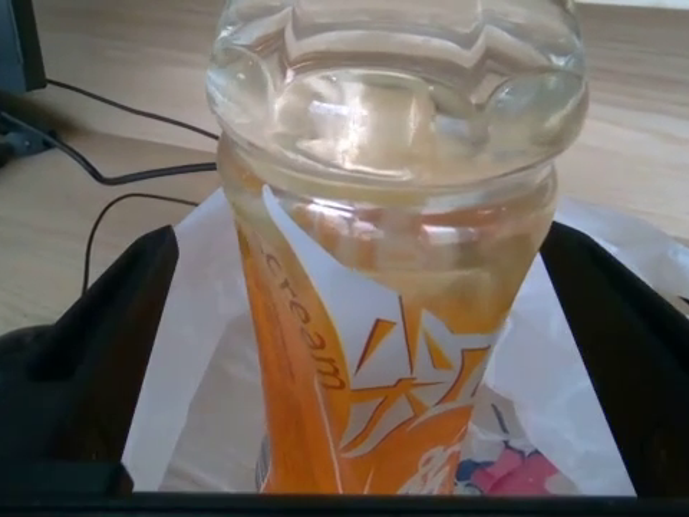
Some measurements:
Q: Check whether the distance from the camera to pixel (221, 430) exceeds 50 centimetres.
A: no
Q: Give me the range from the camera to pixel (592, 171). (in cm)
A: Somewhere near 35.1 centimetres.
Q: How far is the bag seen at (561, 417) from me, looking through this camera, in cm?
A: The depth is 20.3 centimetres.
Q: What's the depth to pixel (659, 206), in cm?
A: Close to 35.0 centimetres.
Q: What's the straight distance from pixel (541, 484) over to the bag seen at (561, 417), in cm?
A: ~2.9 centimetres
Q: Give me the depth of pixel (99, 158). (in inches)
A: Pixel (99, 158) sits about 16.6 inches away.
